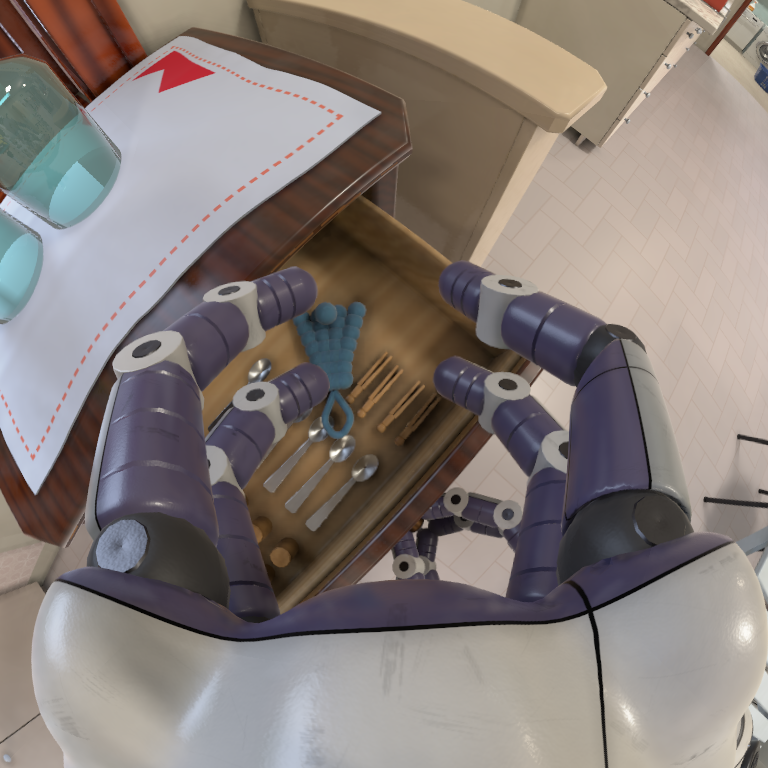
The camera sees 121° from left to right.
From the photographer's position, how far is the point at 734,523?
3.425 feet

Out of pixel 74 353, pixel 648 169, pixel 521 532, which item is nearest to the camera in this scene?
pixel 521 532

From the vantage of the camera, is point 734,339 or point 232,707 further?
point 734,339

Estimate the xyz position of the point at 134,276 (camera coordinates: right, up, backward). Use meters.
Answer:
(-0.213, 0.092, -0.249)

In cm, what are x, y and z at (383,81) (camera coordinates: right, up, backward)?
(-0.1, 44.7, -40.5)

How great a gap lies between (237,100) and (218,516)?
39.1 cm

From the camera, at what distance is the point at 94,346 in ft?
0.79

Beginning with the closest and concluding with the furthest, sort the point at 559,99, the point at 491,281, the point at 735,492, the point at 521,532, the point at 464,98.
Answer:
1. the point at 521,532
2. the point at 491,281
3. the point at 559,99
4. the point at 464,98
5. the point at 735,492

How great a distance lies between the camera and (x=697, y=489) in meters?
1.07

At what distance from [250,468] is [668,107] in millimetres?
2968

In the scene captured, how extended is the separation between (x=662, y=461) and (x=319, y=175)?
30.0cm

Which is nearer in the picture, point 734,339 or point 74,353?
point 74,353

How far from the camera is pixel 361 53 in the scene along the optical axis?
37.1 centimetres

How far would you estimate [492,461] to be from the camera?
1082mm

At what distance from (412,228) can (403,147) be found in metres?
0.50

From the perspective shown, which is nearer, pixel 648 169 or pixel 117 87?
pixel 117 87

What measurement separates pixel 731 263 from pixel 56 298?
243.1 cm

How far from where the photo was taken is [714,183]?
4.207 ft

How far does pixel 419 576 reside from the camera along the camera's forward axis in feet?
1.04

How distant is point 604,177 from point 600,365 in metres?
1.74

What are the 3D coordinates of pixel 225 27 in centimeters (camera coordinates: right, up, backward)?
(-27.8, 62.6, -36.9)

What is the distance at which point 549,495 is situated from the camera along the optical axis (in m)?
0.13

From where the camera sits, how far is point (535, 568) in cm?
10.3
